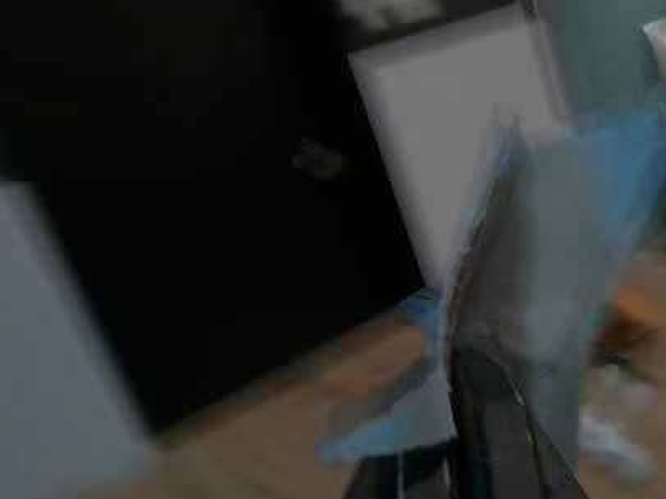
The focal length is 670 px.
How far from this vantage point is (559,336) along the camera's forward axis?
11.6 cm

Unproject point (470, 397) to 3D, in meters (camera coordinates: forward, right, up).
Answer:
(0.084, 0.018, -0.019)

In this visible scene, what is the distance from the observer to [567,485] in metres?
0.073

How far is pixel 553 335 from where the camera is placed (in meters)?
0.116

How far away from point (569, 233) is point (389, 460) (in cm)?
6.1

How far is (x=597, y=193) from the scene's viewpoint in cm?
11.7

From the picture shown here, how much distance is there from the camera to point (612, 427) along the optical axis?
0.530 metres

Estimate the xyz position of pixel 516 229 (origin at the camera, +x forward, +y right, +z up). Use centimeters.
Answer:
(11.8, 3.3, 0.4)

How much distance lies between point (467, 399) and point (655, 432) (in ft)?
1.603

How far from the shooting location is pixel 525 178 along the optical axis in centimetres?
11.8

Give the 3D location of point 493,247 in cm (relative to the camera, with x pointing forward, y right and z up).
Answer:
(11.8, 2.9, 0.0)

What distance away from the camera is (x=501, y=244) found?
4.64 inches

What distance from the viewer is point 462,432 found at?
8.0cm

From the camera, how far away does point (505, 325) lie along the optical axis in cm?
11.5
